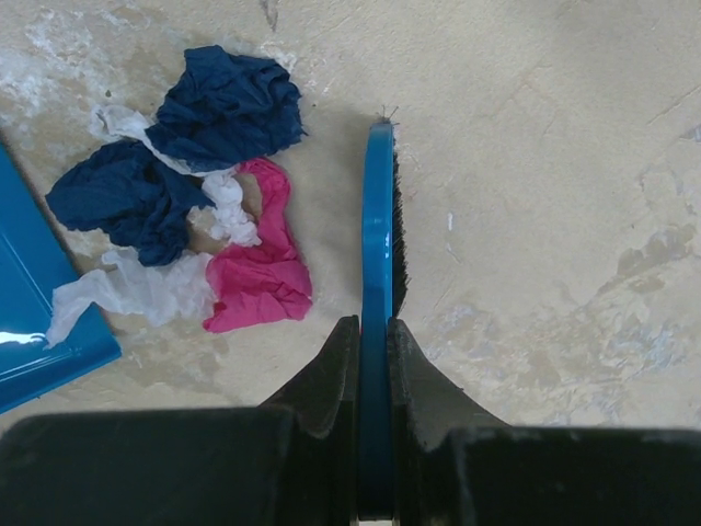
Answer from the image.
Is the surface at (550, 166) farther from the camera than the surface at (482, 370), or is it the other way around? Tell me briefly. The surface at (482, 370).
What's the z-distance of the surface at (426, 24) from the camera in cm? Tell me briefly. Somewhere near 20 centimeters.
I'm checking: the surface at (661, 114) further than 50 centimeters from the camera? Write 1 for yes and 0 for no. 0
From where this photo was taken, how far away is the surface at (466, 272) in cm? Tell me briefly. Approximately 26 centimeters.
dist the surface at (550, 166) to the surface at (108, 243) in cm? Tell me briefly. About 21 centimeters.
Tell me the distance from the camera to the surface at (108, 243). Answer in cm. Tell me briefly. Roughly 21 centimeters from the viewpoint.
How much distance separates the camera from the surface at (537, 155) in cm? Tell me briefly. I'd say 24 centimeters.
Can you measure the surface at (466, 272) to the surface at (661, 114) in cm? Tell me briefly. roughly 13 centimeters
